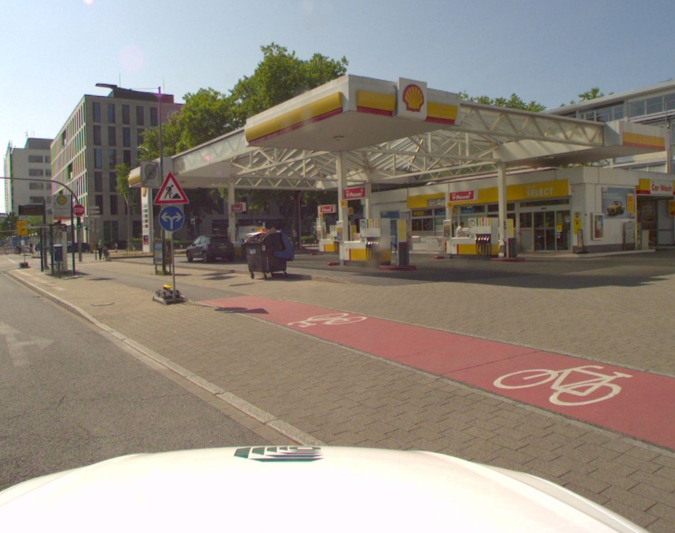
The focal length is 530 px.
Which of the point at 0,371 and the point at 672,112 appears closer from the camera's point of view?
the point at 0,371

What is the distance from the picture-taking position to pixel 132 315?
34.5ft

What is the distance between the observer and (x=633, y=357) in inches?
245

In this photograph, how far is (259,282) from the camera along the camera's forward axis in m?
15.7

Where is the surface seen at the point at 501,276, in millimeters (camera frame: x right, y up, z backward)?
(4902, -272, -17212)

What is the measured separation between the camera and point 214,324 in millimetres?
9221

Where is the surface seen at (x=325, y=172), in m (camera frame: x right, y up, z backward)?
(-1.21, 7.28, -41.35)

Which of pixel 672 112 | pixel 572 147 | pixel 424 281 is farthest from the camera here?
pixel 672 112

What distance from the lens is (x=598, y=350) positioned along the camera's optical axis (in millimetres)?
6660

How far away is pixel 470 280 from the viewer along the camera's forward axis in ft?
49.3

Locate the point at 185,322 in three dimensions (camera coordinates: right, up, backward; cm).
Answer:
(-280, -100, -932)

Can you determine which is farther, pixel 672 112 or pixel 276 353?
pixel 672 112

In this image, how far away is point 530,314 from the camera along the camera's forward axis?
898cm

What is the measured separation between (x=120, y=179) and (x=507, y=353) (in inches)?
3031

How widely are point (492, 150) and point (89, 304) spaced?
24.3 metres

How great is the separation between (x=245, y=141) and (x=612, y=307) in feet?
49.0

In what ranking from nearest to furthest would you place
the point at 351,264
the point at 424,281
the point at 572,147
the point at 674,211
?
the point at 424,281 → the point at 351,264 → the point at 572,147 → the point at 674,211

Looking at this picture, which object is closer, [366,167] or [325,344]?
[325,344]

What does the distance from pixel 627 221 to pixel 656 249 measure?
2.16 m

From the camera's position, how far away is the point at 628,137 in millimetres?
25335

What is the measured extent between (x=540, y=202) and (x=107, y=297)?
1091 inches

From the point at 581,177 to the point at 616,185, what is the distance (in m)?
3.18

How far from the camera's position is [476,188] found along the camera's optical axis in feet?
105
